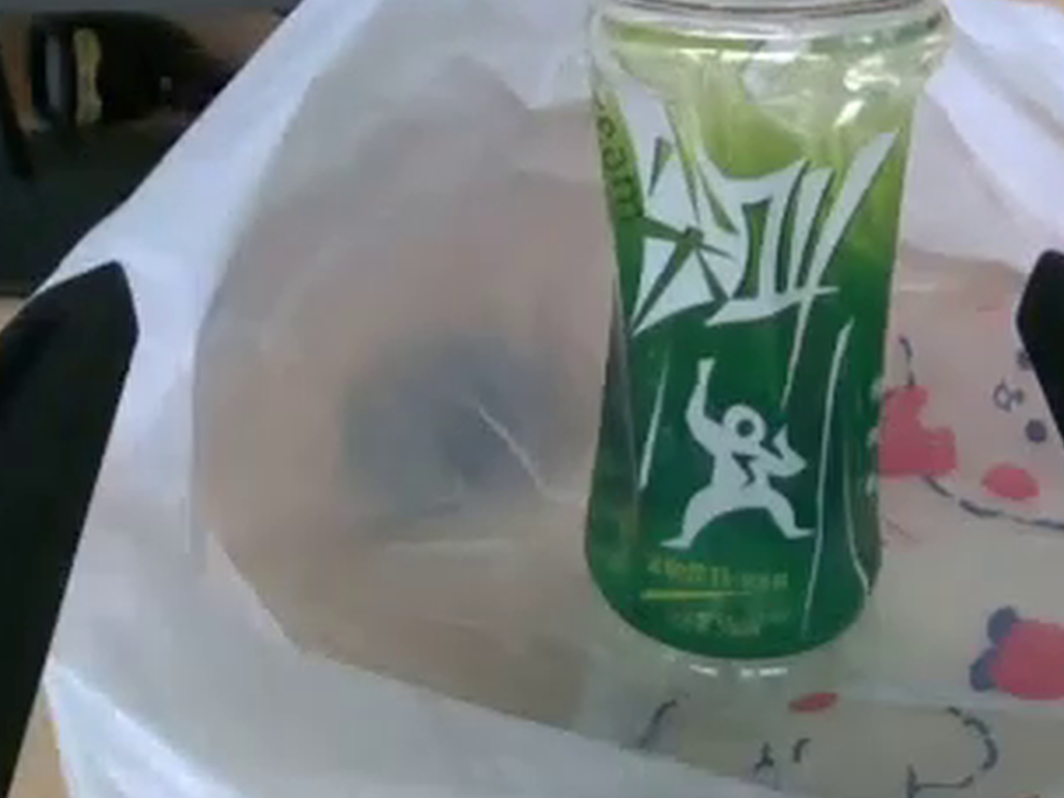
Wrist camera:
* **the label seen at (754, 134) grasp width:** 0.050 m
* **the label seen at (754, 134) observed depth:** 0.179 m
